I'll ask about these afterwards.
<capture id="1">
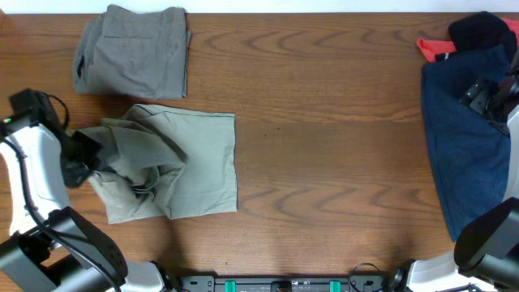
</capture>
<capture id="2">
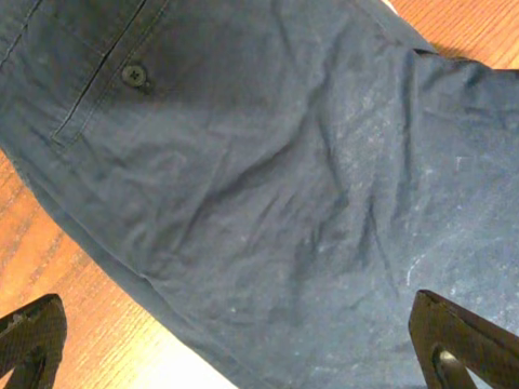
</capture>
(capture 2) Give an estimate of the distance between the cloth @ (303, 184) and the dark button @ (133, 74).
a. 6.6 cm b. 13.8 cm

b

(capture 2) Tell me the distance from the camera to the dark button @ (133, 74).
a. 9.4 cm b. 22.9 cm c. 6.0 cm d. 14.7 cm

b

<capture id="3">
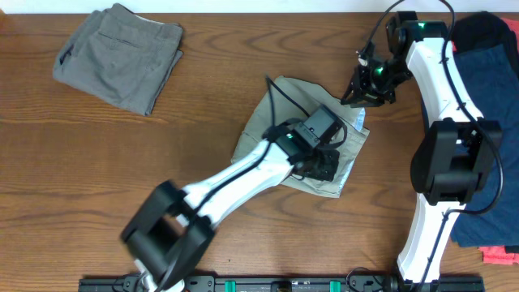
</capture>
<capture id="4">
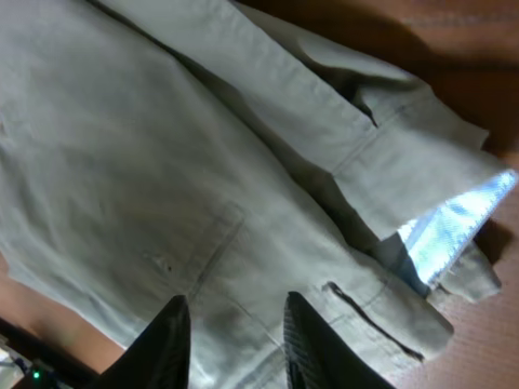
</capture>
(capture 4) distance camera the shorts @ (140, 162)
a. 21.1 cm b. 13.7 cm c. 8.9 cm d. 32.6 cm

a

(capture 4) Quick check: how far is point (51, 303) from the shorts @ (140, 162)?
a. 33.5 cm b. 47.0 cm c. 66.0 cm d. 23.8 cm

a

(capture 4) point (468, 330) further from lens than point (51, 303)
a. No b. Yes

a

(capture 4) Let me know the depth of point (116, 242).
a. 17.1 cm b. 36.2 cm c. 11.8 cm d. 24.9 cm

d

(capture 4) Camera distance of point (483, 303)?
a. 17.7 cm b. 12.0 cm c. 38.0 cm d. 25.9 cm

a

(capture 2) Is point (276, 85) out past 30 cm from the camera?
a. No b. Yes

a

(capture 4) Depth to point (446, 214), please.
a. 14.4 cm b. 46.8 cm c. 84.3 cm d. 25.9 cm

a

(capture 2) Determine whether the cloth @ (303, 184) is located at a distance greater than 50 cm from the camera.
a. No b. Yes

a

